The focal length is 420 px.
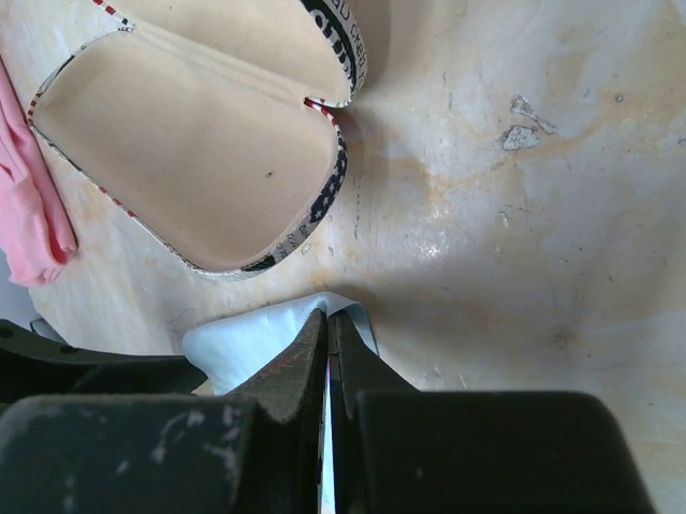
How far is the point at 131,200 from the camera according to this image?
141 mm

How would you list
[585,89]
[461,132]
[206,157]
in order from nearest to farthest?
[585,89]
[461,132]
[206,157]

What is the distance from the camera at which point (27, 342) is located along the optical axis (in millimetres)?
227

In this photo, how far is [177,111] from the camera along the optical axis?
0.174m

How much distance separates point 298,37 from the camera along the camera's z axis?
129 millimetres

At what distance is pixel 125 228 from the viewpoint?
0.902ft

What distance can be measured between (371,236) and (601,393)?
0.075 meters

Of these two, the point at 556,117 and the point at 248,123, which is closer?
the point at 556,117

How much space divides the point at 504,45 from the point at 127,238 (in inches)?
10.19

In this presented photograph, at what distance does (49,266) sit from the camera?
1.191ft

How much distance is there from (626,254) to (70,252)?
0.398m

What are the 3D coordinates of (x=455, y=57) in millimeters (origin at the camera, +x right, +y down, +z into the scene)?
(27, -48, 101)

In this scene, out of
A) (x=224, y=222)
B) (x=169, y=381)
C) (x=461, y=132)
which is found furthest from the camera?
(x=169, y=381)

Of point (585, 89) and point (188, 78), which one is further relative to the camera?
point (188, 78)

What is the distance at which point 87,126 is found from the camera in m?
0.177

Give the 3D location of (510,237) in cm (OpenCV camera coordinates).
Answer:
(4.2, -0.5, 10.5)

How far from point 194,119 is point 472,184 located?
0.117m

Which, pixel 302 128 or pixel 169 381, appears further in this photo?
pixel 169 381

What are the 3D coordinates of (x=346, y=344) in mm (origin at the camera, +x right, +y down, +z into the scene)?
(1, 22, 106)

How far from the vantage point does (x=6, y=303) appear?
620mm

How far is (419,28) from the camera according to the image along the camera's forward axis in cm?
10.5

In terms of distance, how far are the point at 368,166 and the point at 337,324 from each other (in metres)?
0.048
